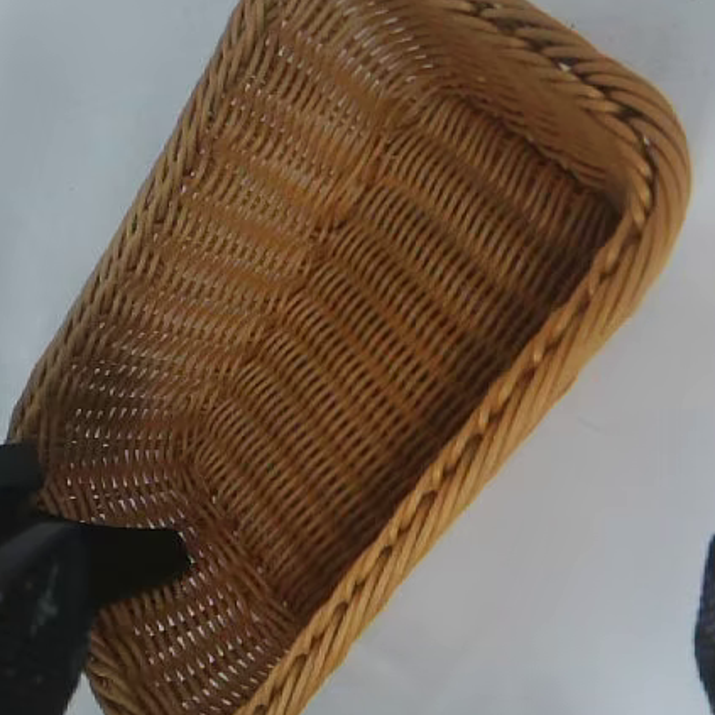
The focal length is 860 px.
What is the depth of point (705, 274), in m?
0.292
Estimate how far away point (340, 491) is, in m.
0.365
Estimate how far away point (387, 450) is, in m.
0.354
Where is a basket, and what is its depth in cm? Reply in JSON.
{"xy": [371, 365], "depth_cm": 36.4}
